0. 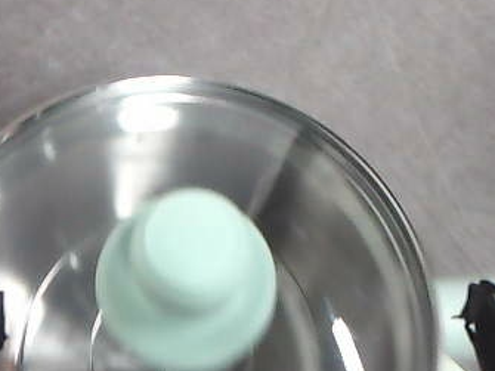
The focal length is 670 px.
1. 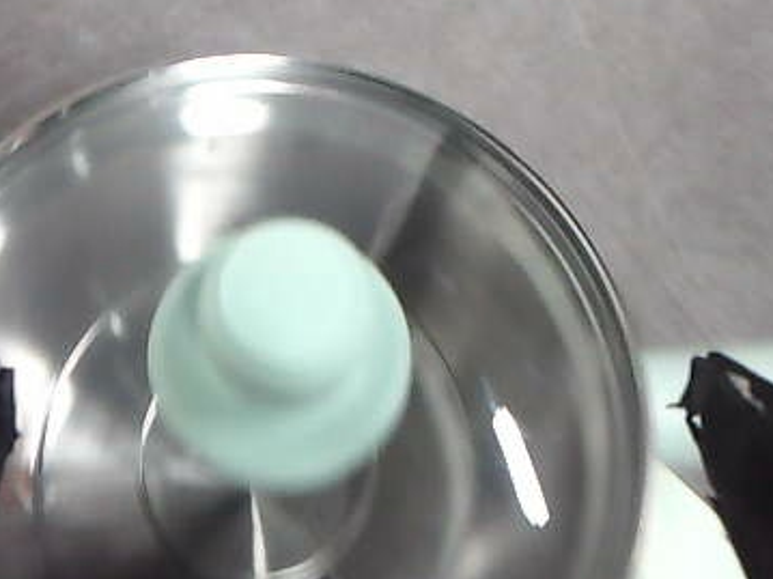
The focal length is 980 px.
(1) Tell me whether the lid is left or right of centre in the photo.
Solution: right
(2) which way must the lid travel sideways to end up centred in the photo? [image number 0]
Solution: left
